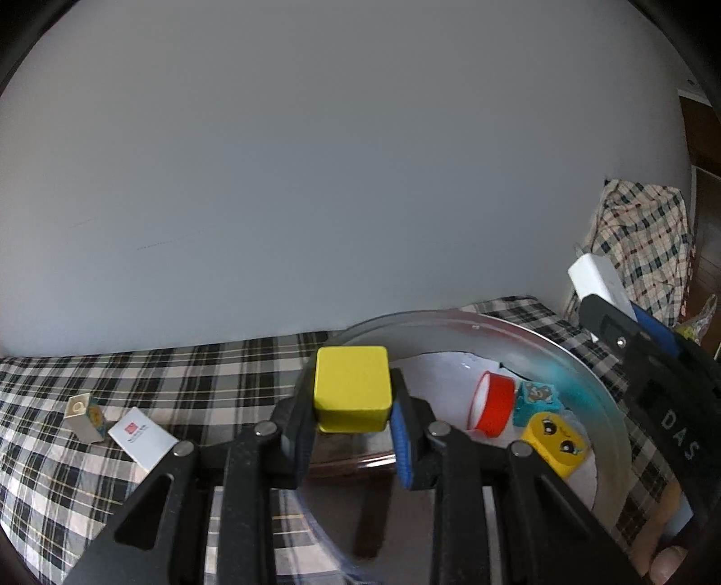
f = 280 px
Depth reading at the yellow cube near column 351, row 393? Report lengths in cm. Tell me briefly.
Roughly 9.7cm.
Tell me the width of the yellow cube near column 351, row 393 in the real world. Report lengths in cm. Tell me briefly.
I'd put it at 2.8cm.
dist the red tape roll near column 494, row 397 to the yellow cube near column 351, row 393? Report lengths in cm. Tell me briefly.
13.8cm
